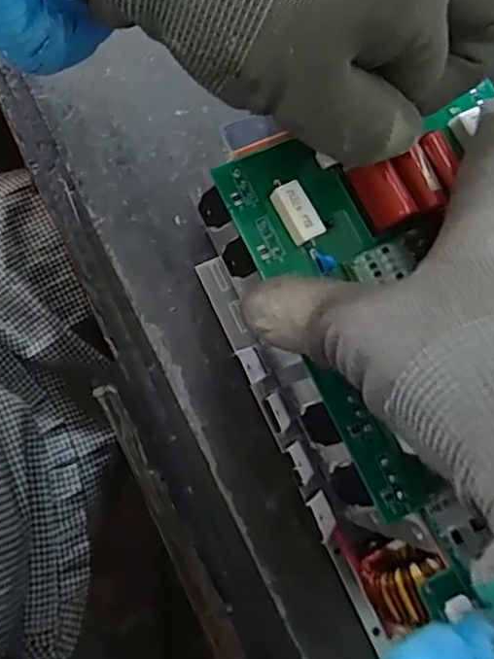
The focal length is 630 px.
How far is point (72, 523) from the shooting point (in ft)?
1.559

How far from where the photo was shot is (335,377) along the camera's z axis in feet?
0.787

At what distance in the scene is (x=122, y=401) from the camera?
335 millimetres

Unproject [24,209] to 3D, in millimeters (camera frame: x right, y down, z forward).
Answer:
(-176, -95, 468)

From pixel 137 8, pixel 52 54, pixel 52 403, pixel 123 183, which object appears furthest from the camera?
pixel 52 403

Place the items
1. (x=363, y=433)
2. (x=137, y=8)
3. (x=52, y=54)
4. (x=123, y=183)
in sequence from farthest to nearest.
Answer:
(x=123, y=183) > (x=363, y=433) > (x=52, y=54) > (x=137, y=8)

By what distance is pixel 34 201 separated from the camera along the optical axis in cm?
47.0

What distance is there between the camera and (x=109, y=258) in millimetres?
318

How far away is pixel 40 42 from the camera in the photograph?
0.603 ft

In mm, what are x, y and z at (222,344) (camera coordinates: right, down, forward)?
(-15, 5, 328)

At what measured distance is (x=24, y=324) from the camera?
46.2 centimetres

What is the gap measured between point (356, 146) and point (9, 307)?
13.18 inches

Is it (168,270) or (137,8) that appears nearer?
(137,8)

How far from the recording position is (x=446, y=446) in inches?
6.59

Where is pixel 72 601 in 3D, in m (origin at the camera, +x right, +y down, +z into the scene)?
(-0.129, 0.187, 0.477)

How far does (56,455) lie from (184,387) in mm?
204

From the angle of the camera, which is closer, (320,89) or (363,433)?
(320,89)

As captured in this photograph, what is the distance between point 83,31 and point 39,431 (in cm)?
33.3

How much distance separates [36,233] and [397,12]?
1.193ft

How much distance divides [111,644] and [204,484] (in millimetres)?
800

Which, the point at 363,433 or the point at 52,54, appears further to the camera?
the point at 363,433

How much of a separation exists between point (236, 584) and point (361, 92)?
23.3 centimetres

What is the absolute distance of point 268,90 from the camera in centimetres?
18.4
